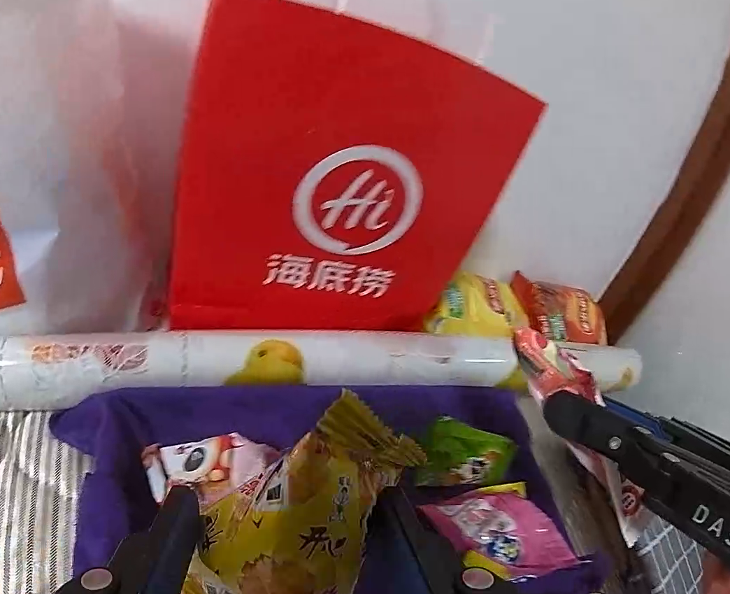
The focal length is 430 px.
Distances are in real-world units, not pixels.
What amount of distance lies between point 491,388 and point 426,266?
130mm

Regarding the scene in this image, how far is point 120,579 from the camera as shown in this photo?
2.25 inches

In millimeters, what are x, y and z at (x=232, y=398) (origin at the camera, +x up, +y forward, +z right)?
(-66, 269, -87)

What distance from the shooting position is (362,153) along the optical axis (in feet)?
0.843

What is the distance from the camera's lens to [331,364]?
11.75 inches

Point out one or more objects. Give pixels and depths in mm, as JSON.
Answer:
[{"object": "purple cloth", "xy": [110, 482], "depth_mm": 185}, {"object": "yellow snack packet", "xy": [293, 531], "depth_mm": 86}, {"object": "red paper bag", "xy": [349, 181], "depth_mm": 268}, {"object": "rolled printed sheet", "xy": [180, 359], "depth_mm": 249}]

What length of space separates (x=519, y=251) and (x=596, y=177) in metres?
0.158

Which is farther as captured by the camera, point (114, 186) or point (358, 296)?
point (358, 296)

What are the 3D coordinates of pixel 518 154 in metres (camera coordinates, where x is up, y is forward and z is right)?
(0.108, 0.293, 0.115)

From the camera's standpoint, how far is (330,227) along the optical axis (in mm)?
288

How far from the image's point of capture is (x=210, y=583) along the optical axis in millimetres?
87

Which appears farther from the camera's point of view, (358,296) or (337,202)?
(358,296)

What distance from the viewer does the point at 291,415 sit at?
29.1 cm

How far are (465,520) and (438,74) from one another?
0.933 ft

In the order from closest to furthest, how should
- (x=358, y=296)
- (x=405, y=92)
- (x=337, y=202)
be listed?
(x=405, y=92)
(x=337, y=202)
(x=358, y=296)

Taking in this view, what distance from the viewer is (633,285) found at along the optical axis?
25.36 inches

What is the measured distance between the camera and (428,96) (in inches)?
9.55

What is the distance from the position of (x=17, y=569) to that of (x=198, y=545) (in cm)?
18.3
